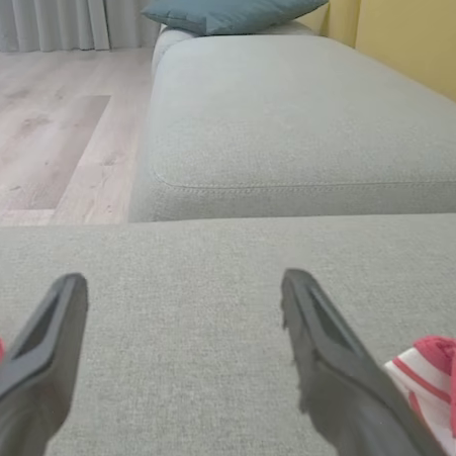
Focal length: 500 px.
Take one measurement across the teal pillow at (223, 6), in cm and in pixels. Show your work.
Physical size ≈ 64.4 cm
Opposite edges: (142, 11), (326, 1)
Size in the image = √((326 - 142)² + (11 - 1)²) = 184 px
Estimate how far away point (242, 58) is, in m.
1.137
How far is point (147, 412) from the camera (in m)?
0.249
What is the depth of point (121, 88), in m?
2.492
